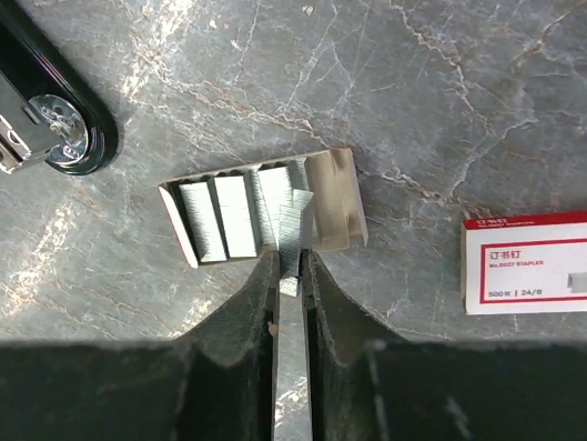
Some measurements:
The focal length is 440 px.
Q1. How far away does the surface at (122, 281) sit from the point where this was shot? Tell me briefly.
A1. Its depth is about 21.2cm.

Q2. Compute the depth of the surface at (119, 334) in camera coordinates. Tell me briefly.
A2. The surface at (119, 334) sits about 22.8cm away.

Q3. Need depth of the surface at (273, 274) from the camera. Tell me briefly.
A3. Roughly 12.4cm from the viewpoint.

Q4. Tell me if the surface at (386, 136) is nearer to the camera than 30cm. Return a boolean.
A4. true

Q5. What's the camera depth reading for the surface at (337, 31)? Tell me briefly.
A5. Its depth is about 14.8cm.

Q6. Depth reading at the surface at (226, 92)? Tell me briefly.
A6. Close to 16.3cm.

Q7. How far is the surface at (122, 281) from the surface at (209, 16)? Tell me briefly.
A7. Somewhere around 13.0cm.

